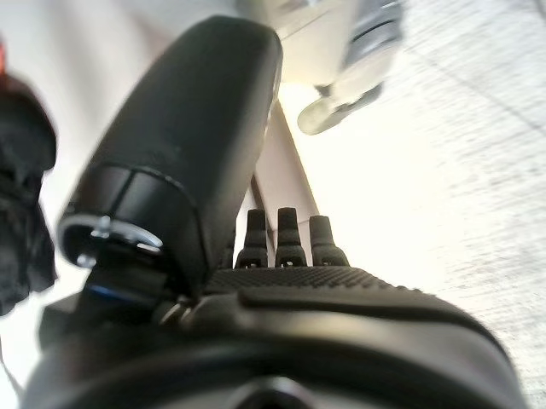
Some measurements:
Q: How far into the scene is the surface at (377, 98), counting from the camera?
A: 63.3 cm
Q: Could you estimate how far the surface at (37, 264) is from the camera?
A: 35.9 cm
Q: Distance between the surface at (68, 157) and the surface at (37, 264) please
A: 15.7 cm
